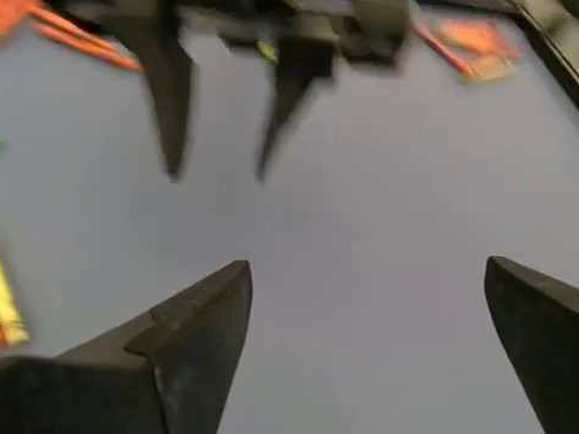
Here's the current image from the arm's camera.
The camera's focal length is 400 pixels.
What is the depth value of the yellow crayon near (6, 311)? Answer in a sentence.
The yellow crayon near (6, 311) sits about 0.206 m away.
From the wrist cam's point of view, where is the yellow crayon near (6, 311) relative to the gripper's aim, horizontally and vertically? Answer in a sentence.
I'd say 0.183 m left and 0.065 m down.
